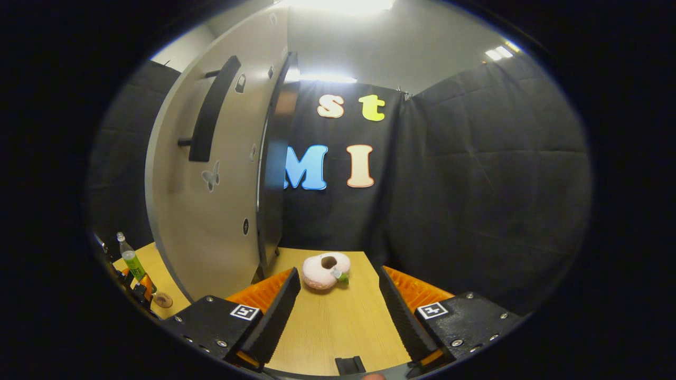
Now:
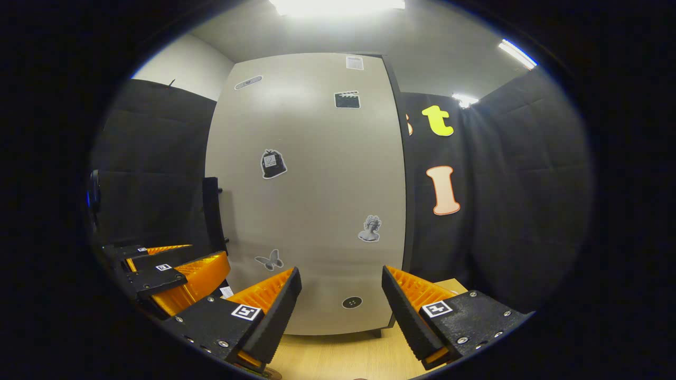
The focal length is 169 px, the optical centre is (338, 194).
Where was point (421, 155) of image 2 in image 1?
[345, 134]
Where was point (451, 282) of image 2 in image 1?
[359, 252]
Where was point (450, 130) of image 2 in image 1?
[381, 116]
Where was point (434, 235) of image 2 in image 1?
[346, 205]
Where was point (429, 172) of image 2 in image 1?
[349, 148]
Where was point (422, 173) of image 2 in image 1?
[342, 149]
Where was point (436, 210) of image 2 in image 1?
[350, 182]
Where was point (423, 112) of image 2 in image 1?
[360, 99]
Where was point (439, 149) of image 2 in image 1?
[366, 131]
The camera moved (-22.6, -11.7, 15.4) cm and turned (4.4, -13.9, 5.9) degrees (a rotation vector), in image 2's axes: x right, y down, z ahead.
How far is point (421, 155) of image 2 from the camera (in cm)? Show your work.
Match in image 1: (345, 134)
Lens distortion: too large to triangulate
Estimated depth ≈ 84.4 cm
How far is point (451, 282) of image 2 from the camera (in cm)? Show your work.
Match in image 1: (359, 252)
Lens distortion: too large to triangulate
Estimated depth ≈ 59.5 cm
